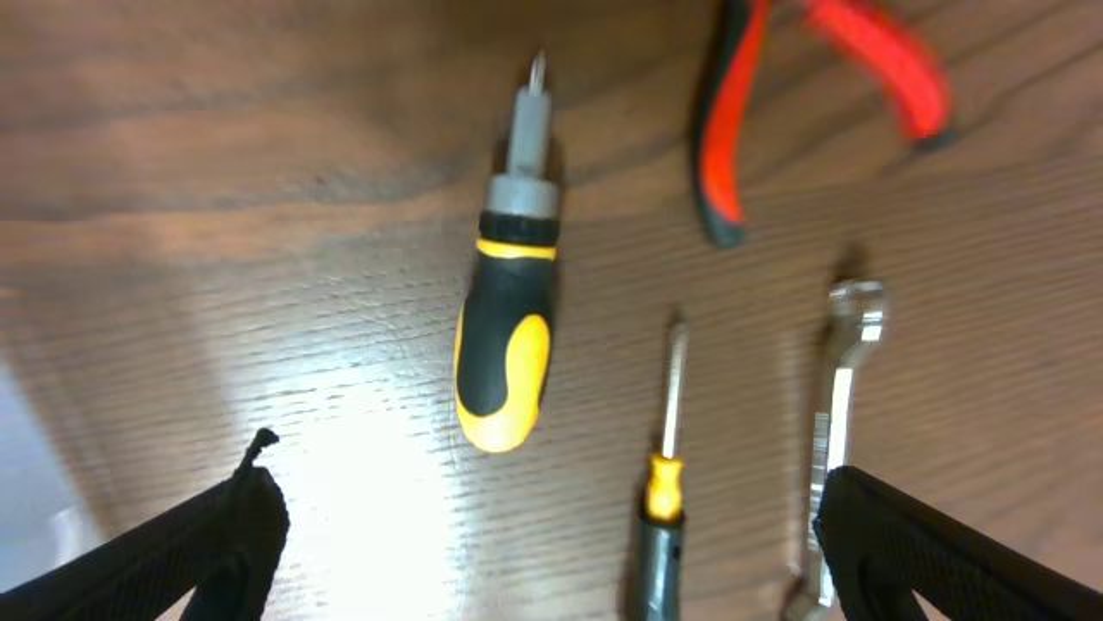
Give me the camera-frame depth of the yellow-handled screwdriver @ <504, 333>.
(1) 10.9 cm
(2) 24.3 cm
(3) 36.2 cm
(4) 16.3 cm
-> 4
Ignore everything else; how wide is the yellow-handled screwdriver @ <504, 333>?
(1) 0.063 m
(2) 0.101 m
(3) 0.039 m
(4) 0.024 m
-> 4
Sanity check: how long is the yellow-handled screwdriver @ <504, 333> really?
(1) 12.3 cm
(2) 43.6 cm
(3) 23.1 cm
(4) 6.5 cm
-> 1
